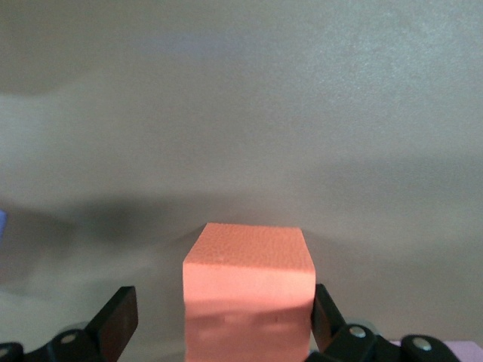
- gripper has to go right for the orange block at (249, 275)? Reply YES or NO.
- YES
